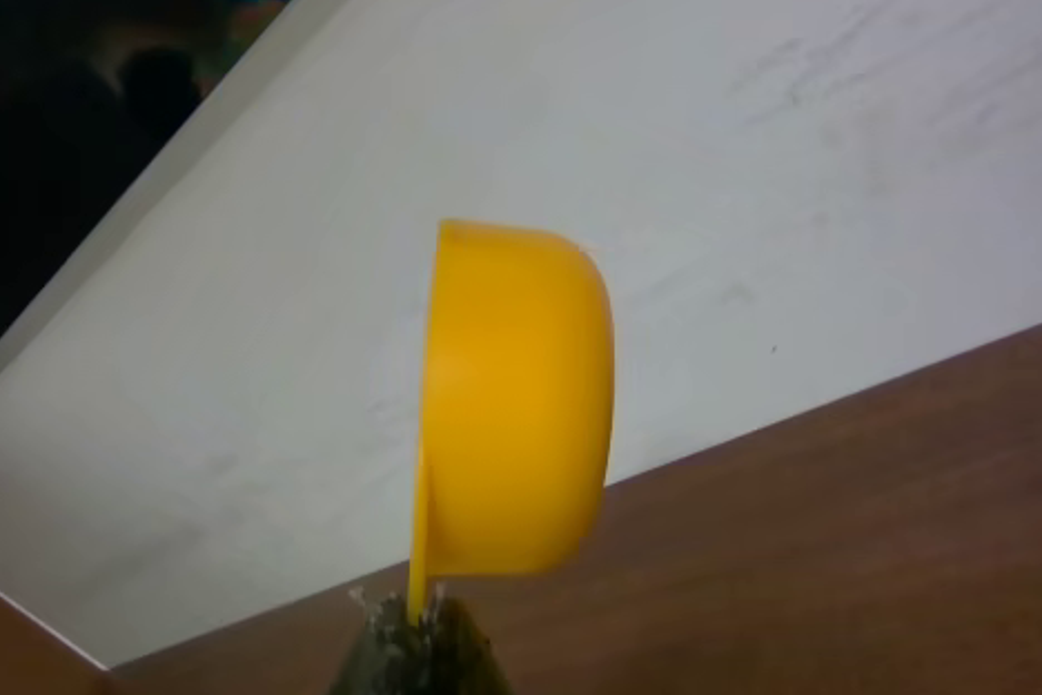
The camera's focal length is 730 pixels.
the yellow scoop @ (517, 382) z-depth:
4 inches.
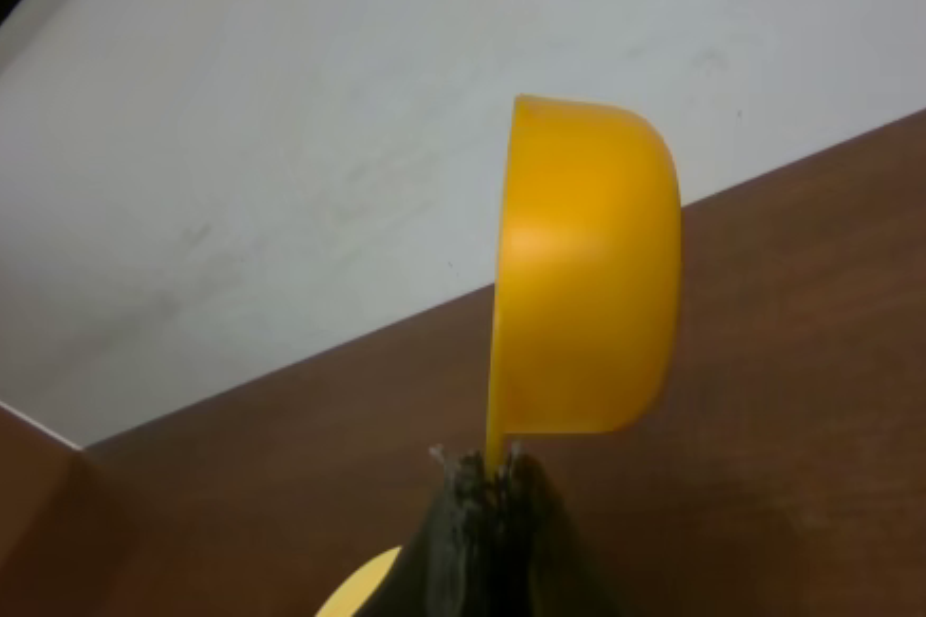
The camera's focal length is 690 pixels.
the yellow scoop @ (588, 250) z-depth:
4 inches.
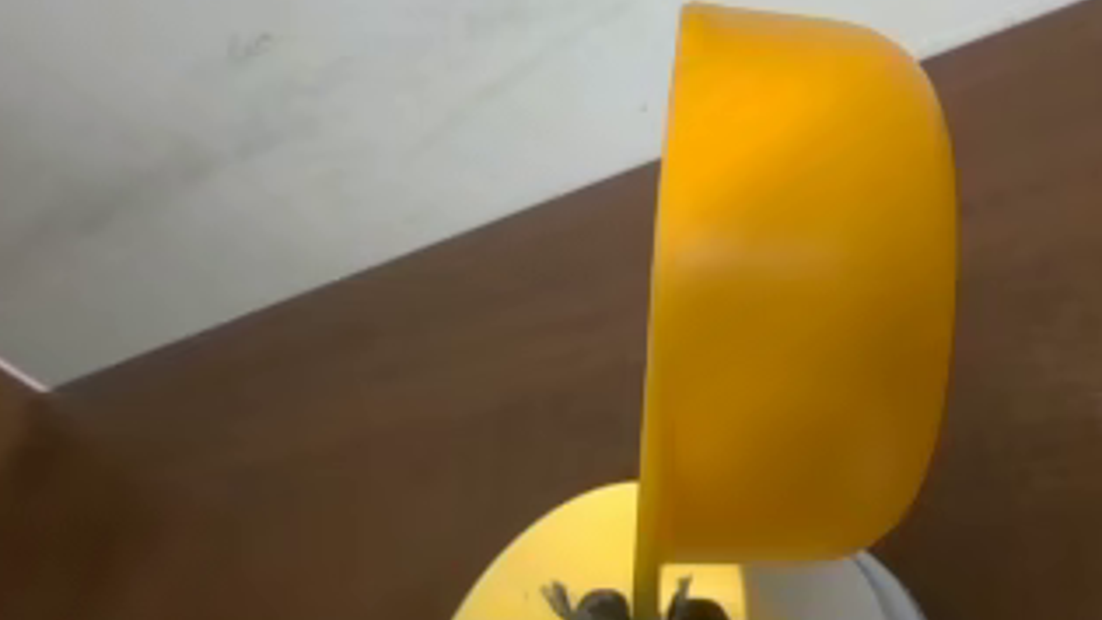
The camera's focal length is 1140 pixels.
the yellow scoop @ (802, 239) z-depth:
4 inches.
